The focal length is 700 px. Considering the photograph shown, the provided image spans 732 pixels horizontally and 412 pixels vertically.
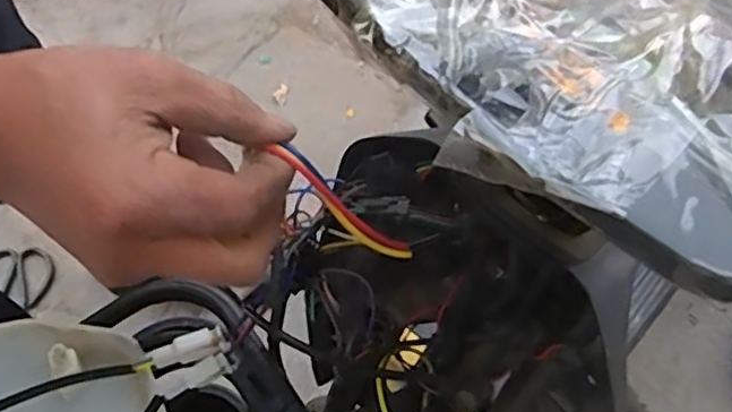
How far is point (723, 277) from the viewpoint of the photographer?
0.152 m

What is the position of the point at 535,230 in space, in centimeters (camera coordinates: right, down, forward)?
(6.9, 1.0, 28.5)

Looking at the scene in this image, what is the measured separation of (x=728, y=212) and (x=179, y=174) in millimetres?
171

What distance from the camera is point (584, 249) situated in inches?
11.04

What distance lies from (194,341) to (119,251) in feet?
0.368

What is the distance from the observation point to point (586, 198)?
0.524 feet

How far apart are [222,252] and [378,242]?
2.76 inches

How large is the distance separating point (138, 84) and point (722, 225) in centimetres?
19.6

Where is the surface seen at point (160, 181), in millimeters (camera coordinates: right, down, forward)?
(-70, -8, 238)

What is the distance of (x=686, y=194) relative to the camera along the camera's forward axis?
0.165 metres

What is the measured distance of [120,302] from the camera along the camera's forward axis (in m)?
0.406

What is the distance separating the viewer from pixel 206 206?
24.7 centimetres

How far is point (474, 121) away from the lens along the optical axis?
0.555 feet

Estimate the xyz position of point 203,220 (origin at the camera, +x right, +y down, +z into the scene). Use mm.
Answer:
(-58, 5, 248)

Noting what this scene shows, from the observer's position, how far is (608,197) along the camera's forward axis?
16.0cm

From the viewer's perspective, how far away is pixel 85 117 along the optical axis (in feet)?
0.781
